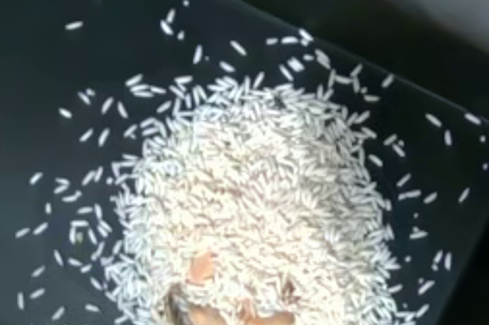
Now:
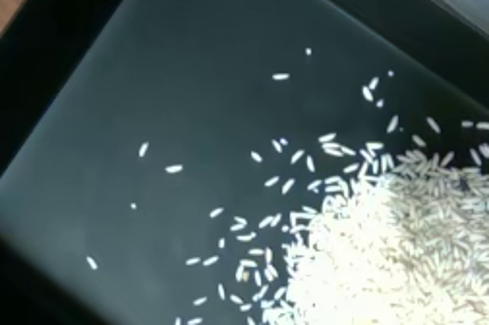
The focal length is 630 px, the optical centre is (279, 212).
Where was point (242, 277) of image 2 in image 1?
[76, 239]
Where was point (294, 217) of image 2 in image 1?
[117, 167]
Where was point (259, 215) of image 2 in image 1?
[81, 172]
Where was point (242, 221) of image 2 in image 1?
[64, 182]
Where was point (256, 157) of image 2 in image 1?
[65, 114]
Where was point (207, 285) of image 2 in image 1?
[42, 254]
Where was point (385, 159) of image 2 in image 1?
[196, 91]
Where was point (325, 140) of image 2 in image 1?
[133, 83]
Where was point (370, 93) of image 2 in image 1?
[169, 27]
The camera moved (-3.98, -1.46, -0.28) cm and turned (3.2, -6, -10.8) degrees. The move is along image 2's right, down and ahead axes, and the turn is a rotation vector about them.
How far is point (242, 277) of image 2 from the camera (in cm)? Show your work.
Same point in image 1: (76, 239)
Lens distortion: small
With the camera's turn undone = (76, 239) rotated by (-3.2, 6, 10.8) degrees = (141, 241)
Shift in x = 141 − 242 = -101 px
Pixels from centre = 141 − 279 = -138 px
Depth = (focal length × move right − pixels from centre × move ahead) / shift = (630 × (-3.98) − (-138) × (-0.28)) / (-101) = (-2507.4 − 38.64) / (-101) = -2546.04 / (-101) = 25.2 cm
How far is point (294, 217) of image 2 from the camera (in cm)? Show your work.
Same point in image 1: (117, 167)
Lens distortion: small
With the camera's turn undone = (117, 167) rotated by (-3.2, 6, 10.8) degrees = (193, 180)
Shift in x = 193 − 294 = -101 px
Pixels from centre = 193 − 279 = -86 px
Depth = (focal length × move right − pixels from centre × move ahead) / shift = (630 × (-3.98) − (-86) × (-0.28)) / (-101) = (-2507.4 − 24.08) / (-101) = -2531.48 / (-101) = 25.1 cm
